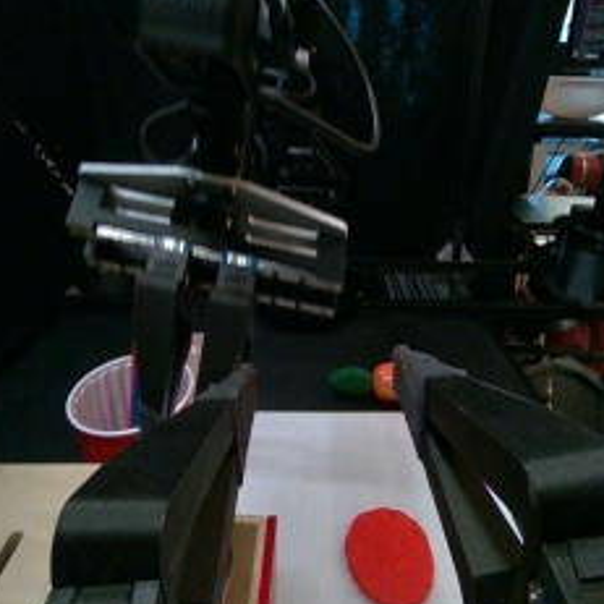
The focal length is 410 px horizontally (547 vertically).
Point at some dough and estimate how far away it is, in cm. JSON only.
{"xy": [388, 553], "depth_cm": 38.3}
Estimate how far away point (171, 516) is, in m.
0.07
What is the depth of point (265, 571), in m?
0.26
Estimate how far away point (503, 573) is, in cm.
10.0
